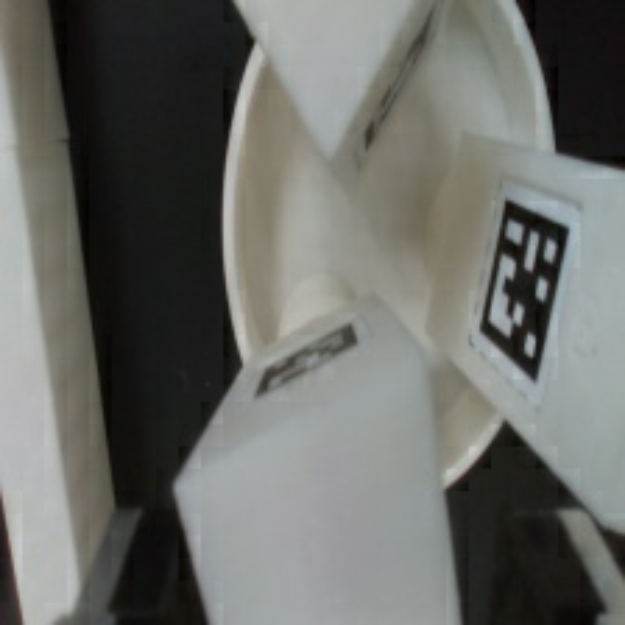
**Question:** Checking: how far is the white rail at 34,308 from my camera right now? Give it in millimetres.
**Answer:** Approximately 130 mm

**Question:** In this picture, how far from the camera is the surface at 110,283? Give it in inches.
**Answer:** Approximately 6.3 in

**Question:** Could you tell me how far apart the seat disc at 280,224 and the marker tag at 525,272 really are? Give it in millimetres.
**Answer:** Approximately 80 mm

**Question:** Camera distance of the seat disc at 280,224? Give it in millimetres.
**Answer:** Approximately 153 mm

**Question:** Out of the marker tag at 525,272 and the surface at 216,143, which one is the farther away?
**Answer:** The surface at 216,143

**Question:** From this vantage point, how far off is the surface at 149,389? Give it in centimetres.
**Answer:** Approximately 16.7 cm

